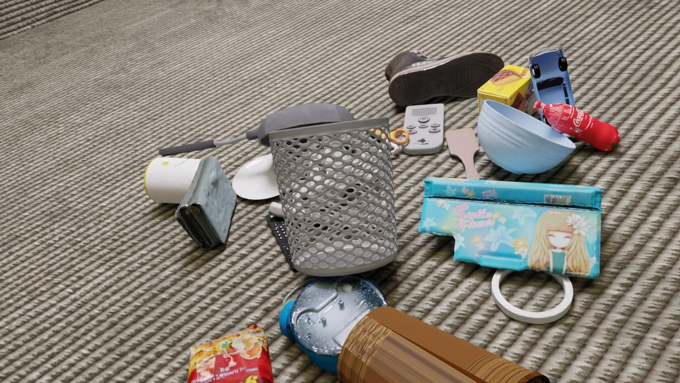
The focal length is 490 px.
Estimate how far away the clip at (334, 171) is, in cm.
80.4
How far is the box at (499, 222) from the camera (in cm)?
65.9
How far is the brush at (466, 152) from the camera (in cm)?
82.7
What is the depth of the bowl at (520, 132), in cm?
75.7
